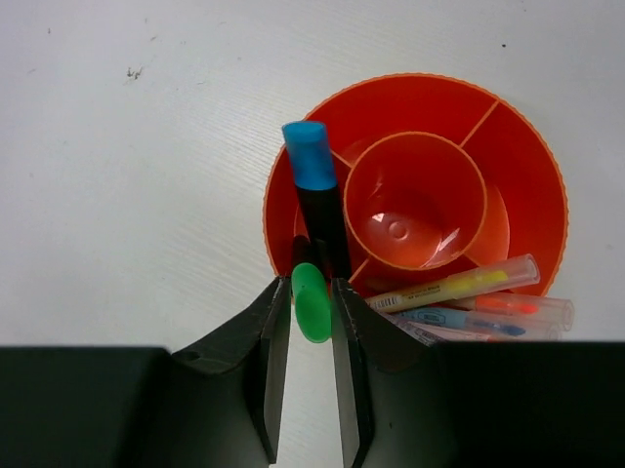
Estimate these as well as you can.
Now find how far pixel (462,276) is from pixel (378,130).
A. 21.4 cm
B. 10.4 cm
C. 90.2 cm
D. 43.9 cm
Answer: B
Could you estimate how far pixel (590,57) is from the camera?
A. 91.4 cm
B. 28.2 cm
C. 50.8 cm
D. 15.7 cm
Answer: B
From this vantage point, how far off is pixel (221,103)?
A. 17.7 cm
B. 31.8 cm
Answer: B
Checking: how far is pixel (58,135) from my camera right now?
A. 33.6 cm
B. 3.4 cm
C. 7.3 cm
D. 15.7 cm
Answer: A
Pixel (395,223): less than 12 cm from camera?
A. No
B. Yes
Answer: A
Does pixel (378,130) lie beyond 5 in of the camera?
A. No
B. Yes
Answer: B
